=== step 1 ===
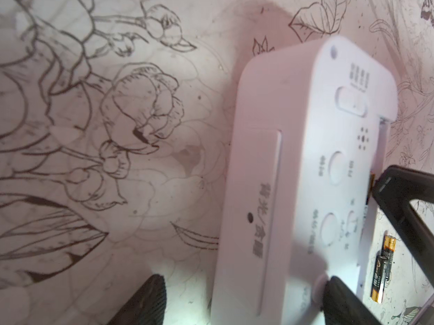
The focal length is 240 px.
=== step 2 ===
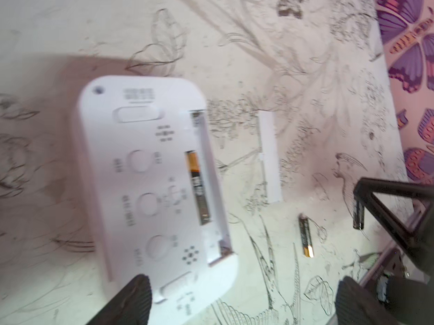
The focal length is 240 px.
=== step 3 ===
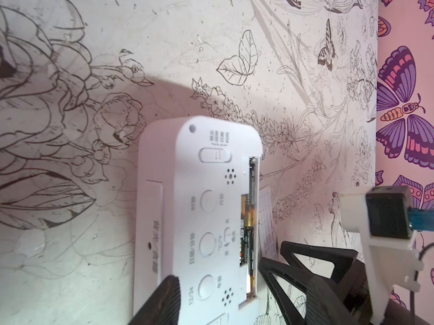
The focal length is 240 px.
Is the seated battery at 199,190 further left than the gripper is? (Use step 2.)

Yes

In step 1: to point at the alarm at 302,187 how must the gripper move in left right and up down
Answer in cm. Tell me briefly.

1.9 centimeters right and 4.5 centimeters up.

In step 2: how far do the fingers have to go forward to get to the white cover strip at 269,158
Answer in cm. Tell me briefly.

16.8 centimeters along the approach axis.

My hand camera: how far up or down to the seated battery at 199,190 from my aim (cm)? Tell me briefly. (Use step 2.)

About 0.3 centimeters up.

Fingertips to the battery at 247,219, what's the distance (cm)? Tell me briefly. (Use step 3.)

Estimated at 6.4 centimeters.

